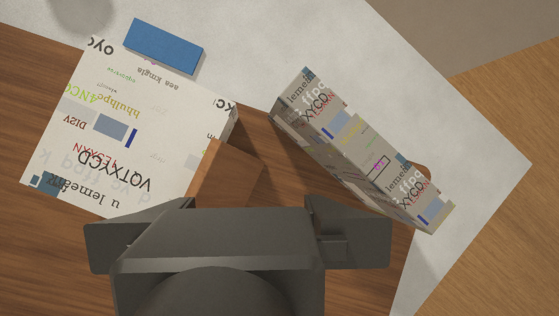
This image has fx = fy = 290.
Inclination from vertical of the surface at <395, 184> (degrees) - 90 degrees
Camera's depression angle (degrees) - 84 degrees
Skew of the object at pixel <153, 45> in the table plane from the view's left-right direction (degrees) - 23 degrees
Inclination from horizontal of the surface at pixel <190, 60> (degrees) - 0 degrees
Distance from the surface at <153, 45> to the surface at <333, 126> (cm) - 19.0 cm
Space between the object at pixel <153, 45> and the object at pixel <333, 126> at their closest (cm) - 8.0 cm
